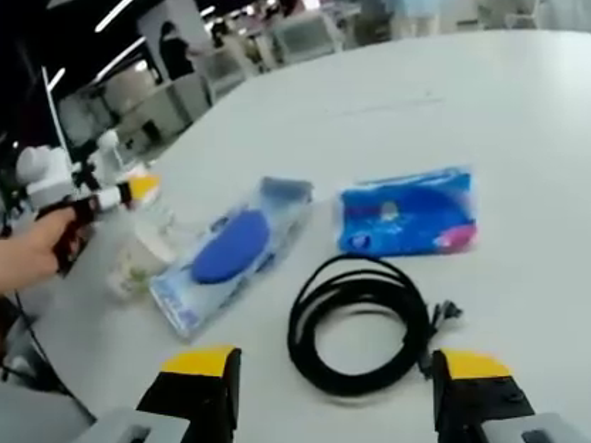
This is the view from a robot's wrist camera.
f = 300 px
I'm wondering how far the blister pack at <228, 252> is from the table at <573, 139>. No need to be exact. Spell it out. forty-six centimetres
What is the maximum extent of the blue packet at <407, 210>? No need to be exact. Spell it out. thirteen centimetres
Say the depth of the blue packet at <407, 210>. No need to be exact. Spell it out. twenty-eight centimetres
